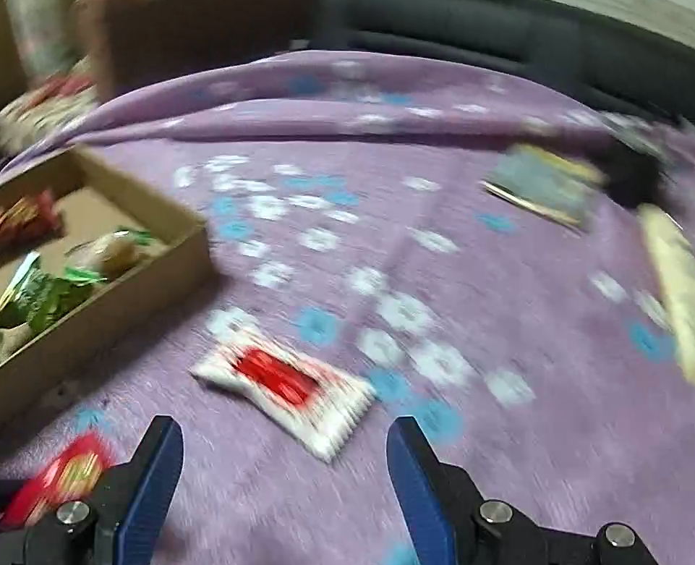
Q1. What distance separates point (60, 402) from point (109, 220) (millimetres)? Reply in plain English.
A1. Going straight from point (60, 402) to point (109, 220) covers 156 millimeters.

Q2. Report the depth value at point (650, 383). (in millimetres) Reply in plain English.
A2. In camera coordinates, point (650, 383) has a depth of 191 millimeters.

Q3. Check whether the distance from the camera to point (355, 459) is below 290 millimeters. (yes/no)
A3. Yes

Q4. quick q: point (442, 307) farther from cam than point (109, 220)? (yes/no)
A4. No

